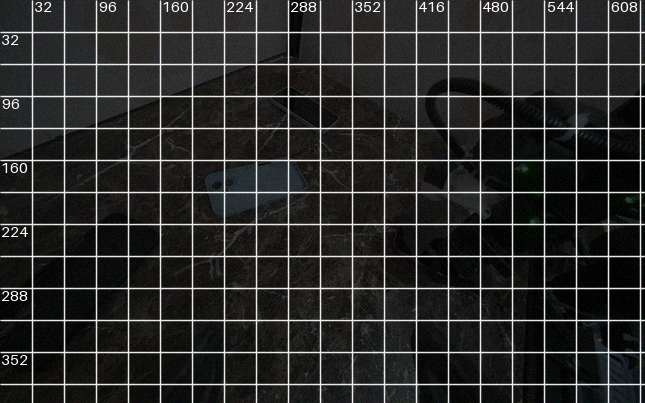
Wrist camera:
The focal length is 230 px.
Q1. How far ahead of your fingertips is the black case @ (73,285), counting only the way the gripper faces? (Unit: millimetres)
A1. 121

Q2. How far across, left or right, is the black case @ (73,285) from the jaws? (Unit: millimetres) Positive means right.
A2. -263

